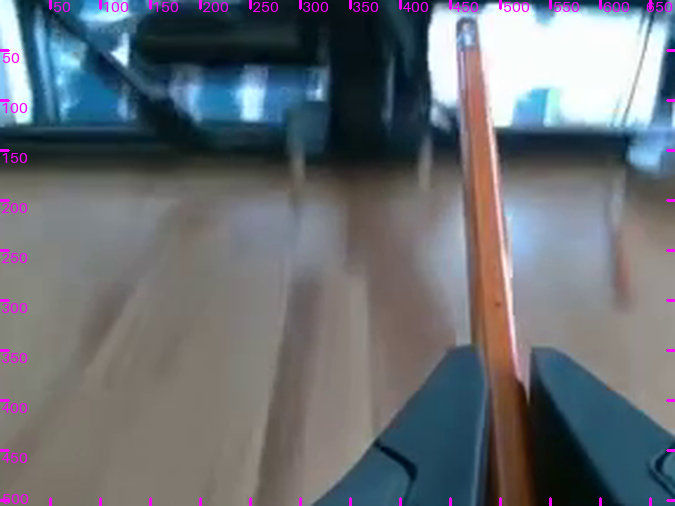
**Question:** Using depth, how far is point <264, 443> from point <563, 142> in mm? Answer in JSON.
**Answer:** {"result_mm": 481}

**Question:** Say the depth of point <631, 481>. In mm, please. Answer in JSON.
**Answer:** {"result_mm": 65}

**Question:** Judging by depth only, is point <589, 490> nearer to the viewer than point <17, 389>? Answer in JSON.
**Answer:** {"result": true}

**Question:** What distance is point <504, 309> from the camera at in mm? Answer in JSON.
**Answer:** {"result_mm": 110}

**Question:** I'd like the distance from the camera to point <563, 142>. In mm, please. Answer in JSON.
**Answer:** {"result_mm": 690}

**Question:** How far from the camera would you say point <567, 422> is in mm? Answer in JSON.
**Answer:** {"result_mm": 77}

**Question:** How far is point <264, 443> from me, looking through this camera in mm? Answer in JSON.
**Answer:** {"result_mm": 312}

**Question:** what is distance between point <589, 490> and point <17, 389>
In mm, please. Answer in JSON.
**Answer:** {"result_mm": 334}

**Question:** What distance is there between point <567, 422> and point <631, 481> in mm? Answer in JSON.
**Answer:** {"result_mm": 13}

